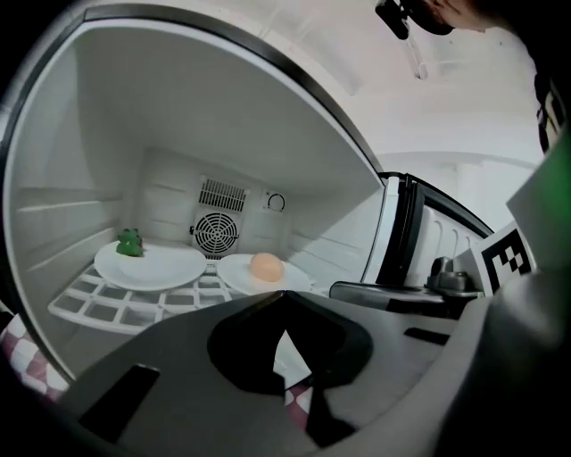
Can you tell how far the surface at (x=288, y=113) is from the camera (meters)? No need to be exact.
roughly 0.09 m
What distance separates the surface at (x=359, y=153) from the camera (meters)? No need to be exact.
roughly 0.13 m
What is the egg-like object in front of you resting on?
A white plate
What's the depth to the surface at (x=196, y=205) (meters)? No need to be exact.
roughly 0.22 m
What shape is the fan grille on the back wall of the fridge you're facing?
Round
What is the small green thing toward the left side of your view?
It looks like a small green toy figure or a green vegetable.
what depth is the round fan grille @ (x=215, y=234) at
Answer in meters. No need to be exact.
roughly 0.24 m
